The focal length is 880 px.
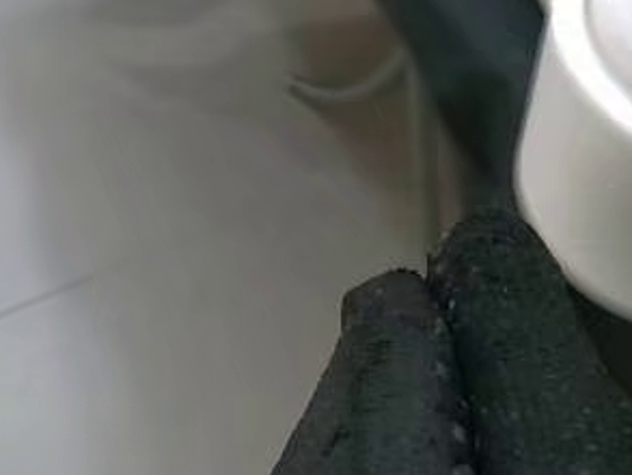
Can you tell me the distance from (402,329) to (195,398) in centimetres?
81.7

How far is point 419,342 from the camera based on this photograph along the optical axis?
0.074 m

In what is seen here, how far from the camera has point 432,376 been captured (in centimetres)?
6.9

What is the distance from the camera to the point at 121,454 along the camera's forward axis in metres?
0.848

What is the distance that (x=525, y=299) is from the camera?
7.6cm

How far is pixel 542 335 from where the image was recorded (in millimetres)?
72

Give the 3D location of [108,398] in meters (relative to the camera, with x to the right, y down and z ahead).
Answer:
(-0.201, 0.157, 0.875)

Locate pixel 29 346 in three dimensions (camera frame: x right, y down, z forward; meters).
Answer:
(-0.288, 0.110, 0.908)

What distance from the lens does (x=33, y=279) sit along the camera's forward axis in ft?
3.109

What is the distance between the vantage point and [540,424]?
0.204 feet

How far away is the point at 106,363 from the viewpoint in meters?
0.893

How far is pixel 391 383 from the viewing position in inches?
2.69

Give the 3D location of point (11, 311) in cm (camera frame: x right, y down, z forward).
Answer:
(-31.2, 7.7, 92.9)
